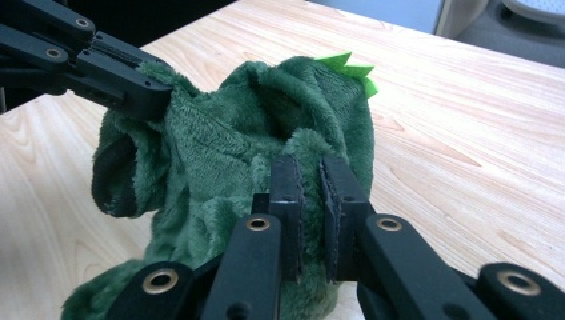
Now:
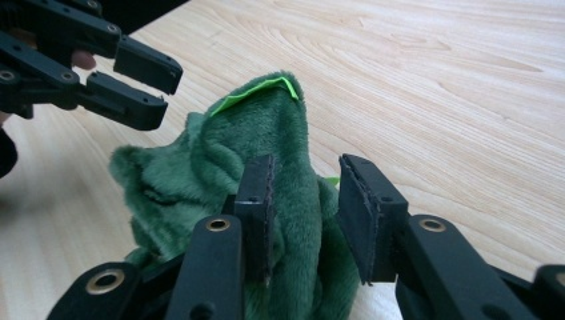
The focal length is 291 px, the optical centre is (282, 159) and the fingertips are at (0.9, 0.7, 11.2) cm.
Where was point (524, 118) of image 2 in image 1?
[462, 216]
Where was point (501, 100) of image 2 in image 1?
[444, 194]
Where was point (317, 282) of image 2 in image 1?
out of view
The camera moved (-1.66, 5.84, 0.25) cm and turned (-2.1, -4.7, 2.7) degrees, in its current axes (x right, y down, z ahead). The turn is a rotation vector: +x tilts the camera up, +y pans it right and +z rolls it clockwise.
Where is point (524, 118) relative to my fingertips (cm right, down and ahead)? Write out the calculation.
Match in image 1: (462, 216)
Lens distortion: small
With the camera's turn undone = (462, 216) rotated by (2.1, 4.7, -2.7) degrees = (498, 198)
Shift in y = 198 − 118 = 80 px
Pixels from centre = 198 − 159 = 39 px
Depth = (focal length × move down − pixels from centre × move ahead) ÷ shift = (291 × 5.84 − 39 × 0.25) ÷ 80 = (1699.44 − 9.75) ÷ 80 = 1689.69 ÷ 80 = 21.1 cm
Right of the camera ≈ 17.8 cm
Down from the camera ≈ -3.1 cm
From the fingertips = (right, down, depth) − fingertips = (17.8, -3.1, 21.1) − (0.9, 0.7, 11.2) = (16.9, -3.8, 9.9) cm
Between the fingers? no
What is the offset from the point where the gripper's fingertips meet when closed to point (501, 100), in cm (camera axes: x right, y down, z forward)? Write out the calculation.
Match in image 1: (444, 194)
Lens distortion: small
With the camera's turn undone = (444, 194) rotated by (2.1, 4.7, -2.7) degrees = (478, 176)
Shift in y = 176 − 100 = 76 px
Pixels from centre = 176 − 159 = 17 px
Depth = (focal length × move down − pixels from centre × move ahead) ÷ shift = (291 × 5.84 − 17 × 0.25) ÷ 76 = (1699.44 − 4.25) ÷ 76 = 1695.19 ÷ 76 = 22.3 cm
Right of the camera ≈ 17.0 cm
Down from the camera ≈ -4.6 cm
From the fingertips = (right, down, depth) − fingertips = (17.0, -4.6, 22.3) − (0.9, 0.7, 11.2) = (16.1, -5.3, 11.1) cm
Between the fingers? no
